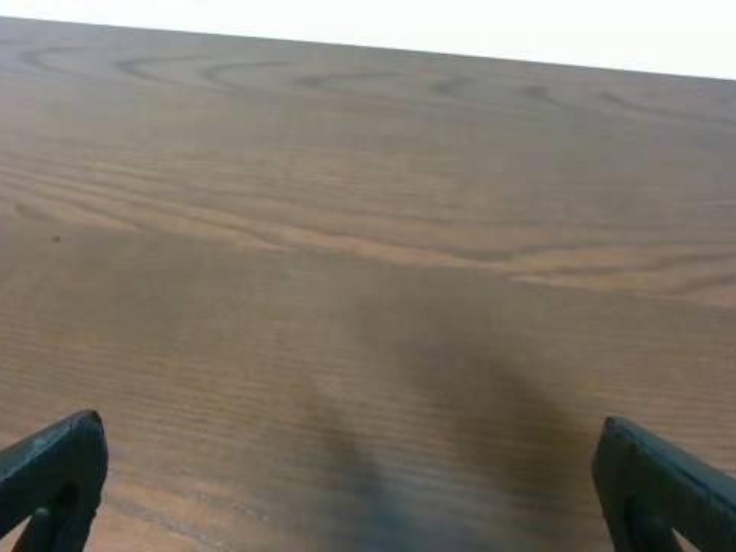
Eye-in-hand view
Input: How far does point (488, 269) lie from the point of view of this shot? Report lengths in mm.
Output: around 322 millimetres
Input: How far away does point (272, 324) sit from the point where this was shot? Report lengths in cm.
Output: around 28.1 centimetres
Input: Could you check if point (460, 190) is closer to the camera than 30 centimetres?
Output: no
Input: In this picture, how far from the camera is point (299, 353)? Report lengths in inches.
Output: around 10.6 inches
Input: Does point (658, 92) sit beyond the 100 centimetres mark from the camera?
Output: no
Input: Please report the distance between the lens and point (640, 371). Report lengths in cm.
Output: around 27.3 centimetres
